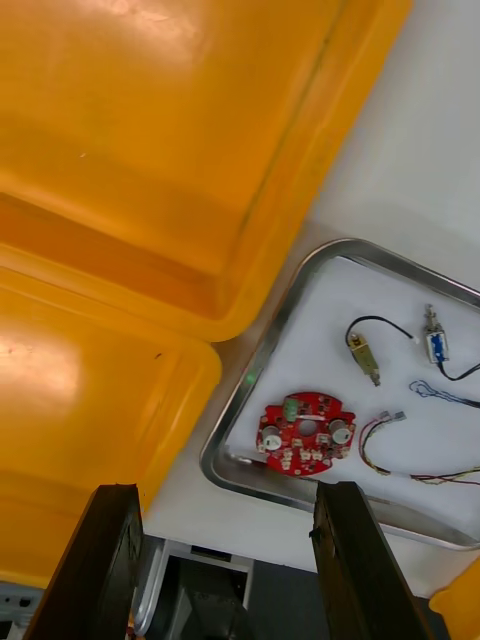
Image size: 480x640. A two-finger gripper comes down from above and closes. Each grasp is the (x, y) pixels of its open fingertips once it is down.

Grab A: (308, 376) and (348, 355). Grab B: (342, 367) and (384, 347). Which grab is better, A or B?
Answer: B

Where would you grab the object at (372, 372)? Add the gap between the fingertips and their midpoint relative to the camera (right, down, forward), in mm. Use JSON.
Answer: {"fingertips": [[346, 369], [383, 350]], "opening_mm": 35, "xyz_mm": [116, 43, 339]}

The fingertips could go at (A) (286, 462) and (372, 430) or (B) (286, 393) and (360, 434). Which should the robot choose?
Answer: B

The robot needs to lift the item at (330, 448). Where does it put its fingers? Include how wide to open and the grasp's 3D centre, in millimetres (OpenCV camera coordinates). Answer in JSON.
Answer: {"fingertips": [[247, 442], [304, 423]], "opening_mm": 56, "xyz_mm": [42, 114, 367]}

